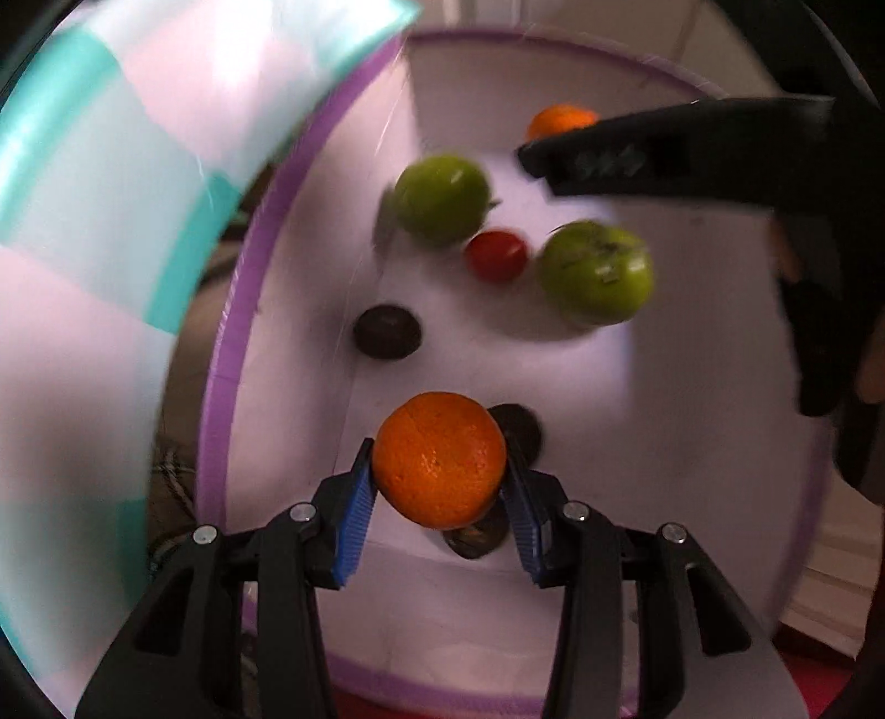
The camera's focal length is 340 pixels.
Q: Let's figure out how wide the small red tomato is. Use cm. A rough figure will do.
A: 4 centimetres.
Q: Let's figure out how wide the orange mandarin is. Use cm. A rough figure will do.
A: 4 centimetres.
Q: Let me check the distance from the small red tomato at pixel (x=494, y=255) to the orange mandarin at pixel (x=439, y=460). Use cm. A rough figure will do.
A: 12 centimetres.
Q: depth from camera for the small red tomato
Use cm. A rough figure will do.
A: 17 centimetres.
Q: The orange mandarin is how far from the camera? Use cm. A rough figure will do.
A: 10 centimetres.
